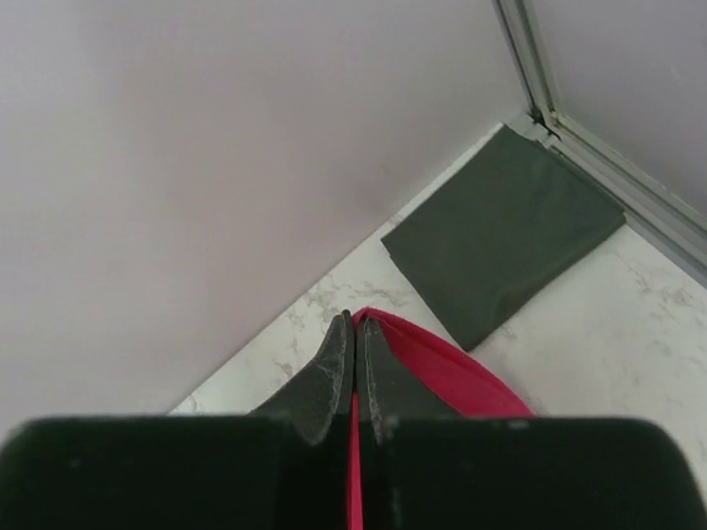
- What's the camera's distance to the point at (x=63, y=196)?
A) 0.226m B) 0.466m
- B
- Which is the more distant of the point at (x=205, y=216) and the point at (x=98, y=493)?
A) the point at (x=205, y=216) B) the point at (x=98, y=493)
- A
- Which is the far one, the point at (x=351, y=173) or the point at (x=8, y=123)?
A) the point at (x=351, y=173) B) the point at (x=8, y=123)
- A
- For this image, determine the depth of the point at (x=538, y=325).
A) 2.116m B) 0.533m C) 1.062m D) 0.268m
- B
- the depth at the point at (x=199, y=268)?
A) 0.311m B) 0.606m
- B
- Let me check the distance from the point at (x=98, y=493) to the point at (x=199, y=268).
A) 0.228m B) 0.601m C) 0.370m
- B
